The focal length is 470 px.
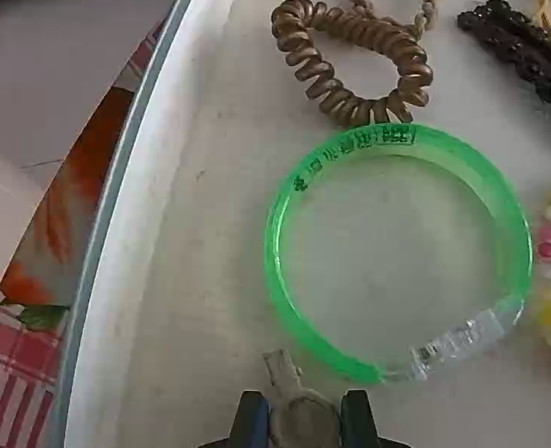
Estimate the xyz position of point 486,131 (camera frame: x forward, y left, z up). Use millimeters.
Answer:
(145, -70, 33)

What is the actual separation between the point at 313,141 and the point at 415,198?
3.7cm

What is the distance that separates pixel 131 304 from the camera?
13.4cm

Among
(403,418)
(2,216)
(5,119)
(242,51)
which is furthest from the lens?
(5,119)

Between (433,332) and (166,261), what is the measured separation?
8.4 centimetres

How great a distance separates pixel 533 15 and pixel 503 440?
16.2cm

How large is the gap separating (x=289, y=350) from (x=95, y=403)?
0.06m

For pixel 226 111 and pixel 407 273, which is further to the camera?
pixel 226 111

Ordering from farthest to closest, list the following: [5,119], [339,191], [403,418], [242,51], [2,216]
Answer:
[5,119], [2,216], [242,51], [339,191], [403,418]

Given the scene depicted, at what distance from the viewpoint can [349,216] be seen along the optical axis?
0.14 metres

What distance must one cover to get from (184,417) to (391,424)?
0.199 feet

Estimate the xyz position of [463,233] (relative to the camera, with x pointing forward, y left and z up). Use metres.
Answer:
(0.135, -0.057, -0.002)

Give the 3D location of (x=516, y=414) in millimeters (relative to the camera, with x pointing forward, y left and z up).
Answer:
(117, -71, -55)

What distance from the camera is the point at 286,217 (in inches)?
5.34

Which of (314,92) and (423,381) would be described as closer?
(423,381)

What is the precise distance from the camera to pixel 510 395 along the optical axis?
119 mm

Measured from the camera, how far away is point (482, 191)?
134mm

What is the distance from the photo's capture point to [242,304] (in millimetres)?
137

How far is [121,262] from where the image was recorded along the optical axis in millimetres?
126

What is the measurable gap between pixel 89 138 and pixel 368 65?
0.10m

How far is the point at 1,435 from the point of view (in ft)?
0.39

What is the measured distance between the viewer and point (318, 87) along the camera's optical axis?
144mm

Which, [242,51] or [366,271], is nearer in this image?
[366,271]
